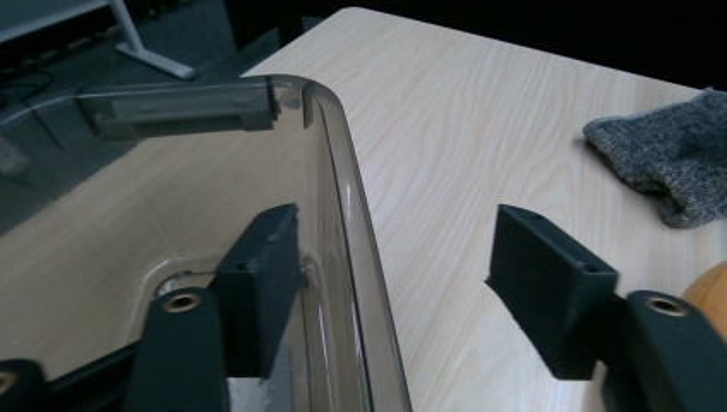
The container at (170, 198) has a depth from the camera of 24 cm.
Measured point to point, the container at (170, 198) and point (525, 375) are 25 cm apart.
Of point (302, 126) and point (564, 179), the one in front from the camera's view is point (302, 126).
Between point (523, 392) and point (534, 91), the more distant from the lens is point (534, 91).
